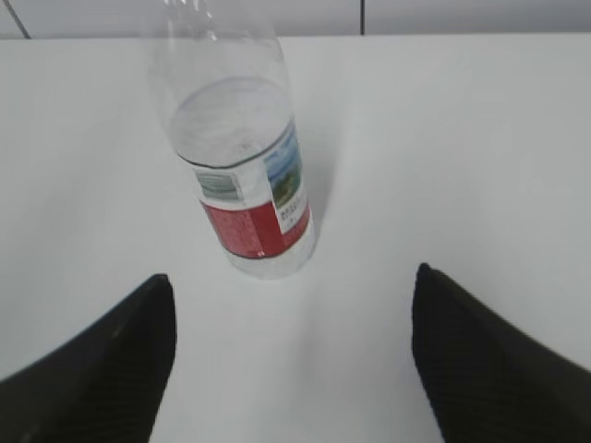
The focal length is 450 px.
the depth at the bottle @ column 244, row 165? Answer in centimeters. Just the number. 20.7
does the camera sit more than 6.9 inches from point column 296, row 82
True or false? True
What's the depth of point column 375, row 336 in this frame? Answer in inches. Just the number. 10.8
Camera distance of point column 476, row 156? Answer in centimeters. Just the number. 34.9
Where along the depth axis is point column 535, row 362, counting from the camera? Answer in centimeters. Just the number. 7.8
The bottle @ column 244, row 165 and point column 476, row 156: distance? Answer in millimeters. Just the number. 216
